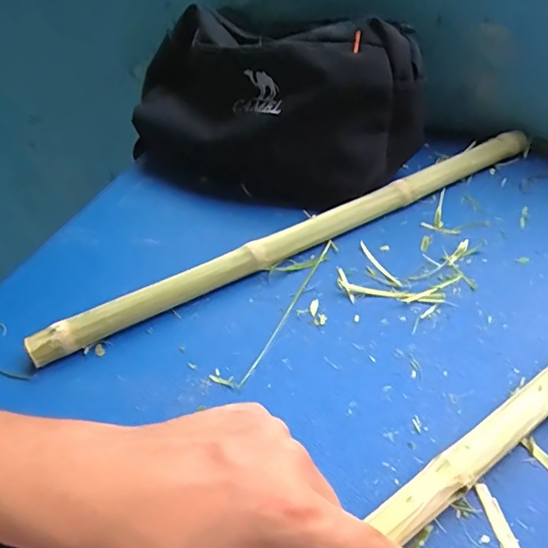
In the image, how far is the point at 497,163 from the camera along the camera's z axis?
479 mm

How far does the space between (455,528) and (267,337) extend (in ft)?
0.526

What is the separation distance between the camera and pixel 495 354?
12.96 inches

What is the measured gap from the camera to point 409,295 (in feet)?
1.207

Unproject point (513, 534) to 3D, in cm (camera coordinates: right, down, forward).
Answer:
(12.1, 13.1, 25.1)

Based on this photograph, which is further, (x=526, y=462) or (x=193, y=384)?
(x=193, y=384)

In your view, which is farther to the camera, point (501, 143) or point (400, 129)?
point (501, 143)

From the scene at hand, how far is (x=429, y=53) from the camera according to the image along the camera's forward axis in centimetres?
51.1

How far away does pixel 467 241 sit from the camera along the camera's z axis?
0.405 m

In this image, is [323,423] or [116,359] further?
[116,359]

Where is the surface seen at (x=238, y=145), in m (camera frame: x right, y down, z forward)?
(-0.033, -0.119, 0.463)

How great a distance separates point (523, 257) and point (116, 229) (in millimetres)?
336

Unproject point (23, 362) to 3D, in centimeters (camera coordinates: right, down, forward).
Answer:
(-17.1, 6.0, 34.1)

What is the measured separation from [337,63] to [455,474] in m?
0.312

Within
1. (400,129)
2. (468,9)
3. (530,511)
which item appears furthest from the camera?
(468,9)

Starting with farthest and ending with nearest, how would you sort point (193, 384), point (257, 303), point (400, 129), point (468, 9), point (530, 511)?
point (468, 9) > point (400, 129) > point (257, 303) > point (193, 384) > point (530, 511)

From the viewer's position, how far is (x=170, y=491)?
209 mm

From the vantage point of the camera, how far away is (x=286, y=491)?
0.661ft

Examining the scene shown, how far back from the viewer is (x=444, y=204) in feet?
1.451

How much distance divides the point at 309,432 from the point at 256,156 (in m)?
0.265

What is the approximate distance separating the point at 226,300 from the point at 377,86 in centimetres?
21.1

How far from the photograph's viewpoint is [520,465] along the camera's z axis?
0.901 feet

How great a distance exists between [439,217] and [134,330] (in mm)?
268
